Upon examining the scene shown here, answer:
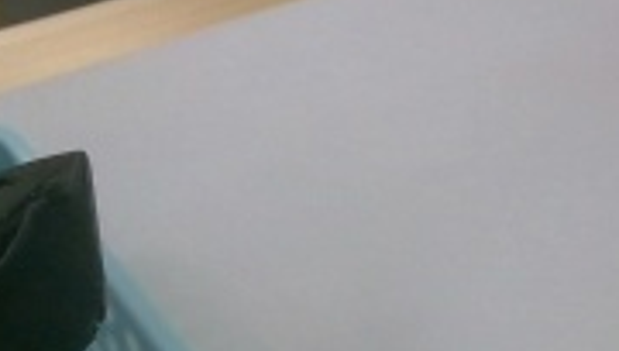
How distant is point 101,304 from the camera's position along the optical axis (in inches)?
3.70

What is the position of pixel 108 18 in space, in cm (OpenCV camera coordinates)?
(-13.4, -10.5, 50.8)

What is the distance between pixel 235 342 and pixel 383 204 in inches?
3.95

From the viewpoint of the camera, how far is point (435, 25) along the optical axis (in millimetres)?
481

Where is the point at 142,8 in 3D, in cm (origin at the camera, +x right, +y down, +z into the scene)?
(-11.4, -11.5, 52.0)

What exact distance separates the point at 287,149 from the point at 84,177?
292mm

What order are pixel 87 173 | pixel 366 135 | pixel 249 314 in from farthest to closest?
pixel 366 135
pixel 249 314
pixel 87 173

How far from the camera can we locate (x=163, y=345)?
0.619 ft

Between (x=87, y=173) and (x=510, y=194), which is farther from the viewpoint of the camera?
(x=510, y=194)

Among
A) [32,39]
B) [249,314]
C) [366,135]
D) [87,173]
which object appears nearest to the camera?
[87,173]

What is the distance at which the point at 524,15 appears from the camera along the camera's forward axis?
498mm

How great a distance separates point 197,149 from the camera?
1.242 ft

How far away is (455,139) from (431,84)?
0.052 metres

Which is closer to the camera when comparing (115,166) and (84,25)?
(115,166)

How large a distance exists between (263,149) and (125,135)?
6.9cm

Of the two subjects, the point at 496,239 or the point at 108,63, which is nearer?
the point at 496,239

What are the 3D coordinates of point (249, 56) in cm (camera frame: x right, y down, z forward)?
(-3.5, -7.0, 44.3)

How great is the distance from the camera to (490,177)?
36.9 cm

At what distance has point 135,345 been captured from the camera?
0.204 m

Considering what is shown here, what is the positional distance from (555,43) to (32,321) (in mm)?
446

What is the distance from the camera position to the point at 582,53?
462mm

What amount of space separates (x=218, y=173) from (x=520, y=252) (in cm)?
14.7

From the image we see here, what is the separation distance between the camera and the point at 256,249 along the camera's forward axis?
330 millimetres
